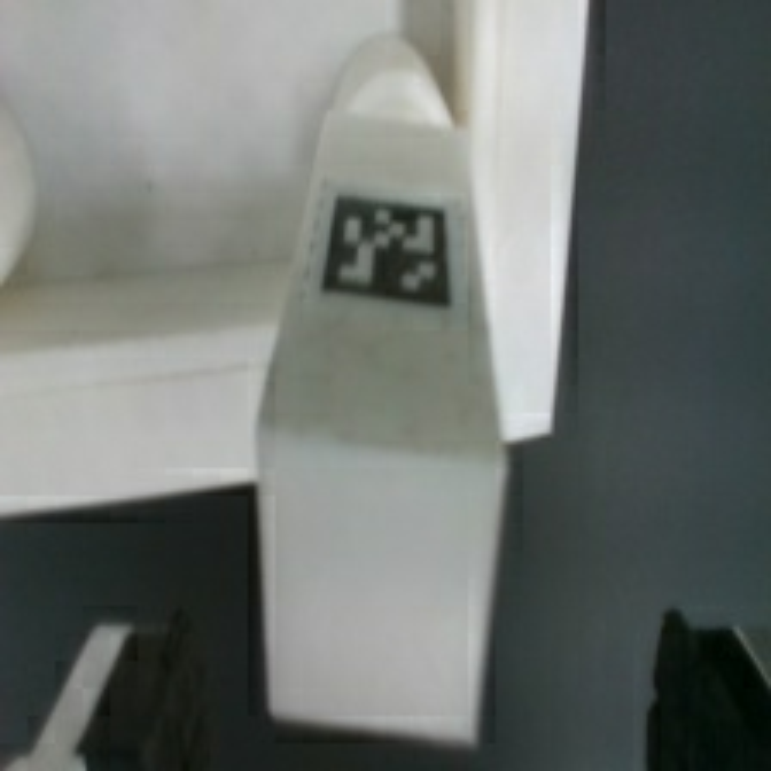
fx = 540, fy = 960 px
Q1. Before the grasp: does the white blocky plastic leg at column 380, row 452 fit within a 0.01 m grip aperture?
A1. No.

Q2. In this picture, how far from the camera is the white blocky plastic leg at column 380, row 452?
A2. Maybe 6.7 cm.

